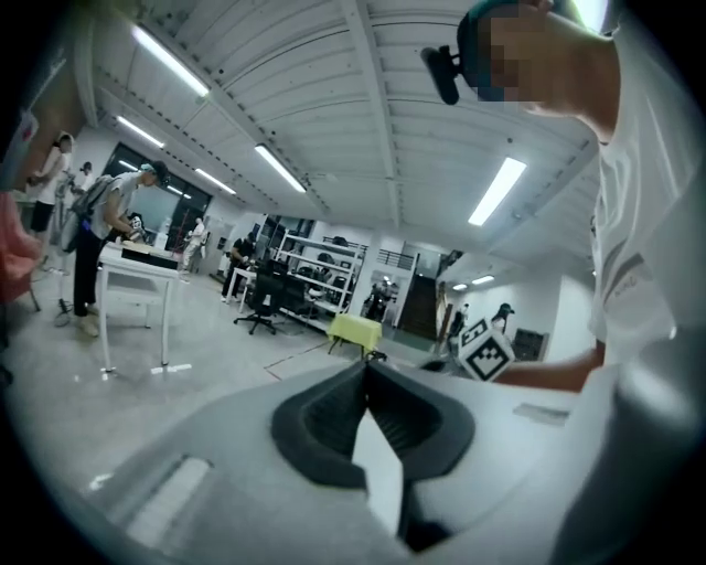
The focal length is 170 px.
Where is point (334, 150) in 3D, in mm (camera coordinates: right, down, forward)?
(-343, -1919, 2075)

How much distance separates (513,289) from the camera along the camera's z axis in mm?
3322

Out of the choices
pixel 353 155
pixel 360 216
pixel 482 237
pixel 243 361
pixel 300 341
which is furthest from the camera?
pixel 360 216

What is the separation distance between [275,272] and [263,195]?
332.1 centimetres

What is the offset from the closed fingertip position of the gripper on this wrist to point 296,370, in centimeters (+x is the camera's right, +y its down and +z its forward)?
(-71.5, 97.2, 159.4)

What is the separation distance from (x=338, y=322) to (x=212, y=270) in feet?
16.049

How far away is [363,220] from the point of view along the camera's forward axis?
3852mm

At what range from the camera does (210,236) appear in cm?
405.6

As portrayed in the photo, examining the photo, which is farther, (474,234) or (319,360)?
(474,234)

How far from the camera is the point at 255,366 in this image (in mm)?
1455

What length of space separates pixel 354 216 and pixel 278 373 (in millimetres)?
3572

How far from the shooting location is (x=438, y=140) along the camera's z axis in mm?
1427

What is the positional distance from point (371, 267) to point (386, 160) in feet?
7.324

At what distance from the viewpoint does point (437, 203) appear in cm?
258.8

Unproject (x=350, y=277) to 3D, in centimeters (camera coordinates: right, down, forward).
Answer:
(-15.4, -6.2, 326.6)

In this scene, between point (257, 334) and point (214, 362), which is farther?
point (257, 334)

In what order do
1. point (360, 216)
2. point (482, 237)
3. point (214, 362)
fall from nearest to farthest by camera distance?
point (214, 362), point (482, 237), point (360, 216)

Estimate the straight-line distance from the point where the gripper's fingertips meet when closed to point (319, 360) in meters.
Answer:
2.343

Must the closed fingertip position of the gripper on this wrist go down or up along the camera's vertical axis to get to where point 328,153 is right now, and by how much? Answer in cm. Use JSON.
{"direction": "up", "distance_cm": 200.4}

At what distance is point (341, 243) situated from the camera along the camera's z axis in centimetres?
352.1

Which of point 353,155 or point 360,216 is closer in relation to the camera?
point 353,155

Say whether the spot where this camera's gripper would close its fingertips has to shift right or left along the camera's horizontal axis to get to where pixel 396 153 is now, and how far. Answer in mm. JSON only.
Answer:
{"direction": "right", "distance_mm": 495}

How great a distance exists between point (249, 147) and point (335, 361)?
3898 mm

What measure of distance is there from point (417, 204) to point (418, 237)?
2.828 ft

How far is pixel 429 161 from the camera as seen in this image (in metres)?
1.782

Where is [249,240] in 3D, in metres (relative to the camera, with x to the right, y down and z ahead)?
(-2.375, -0.895, 3.228)

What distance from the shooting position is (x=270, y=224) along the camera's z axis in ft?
16.080
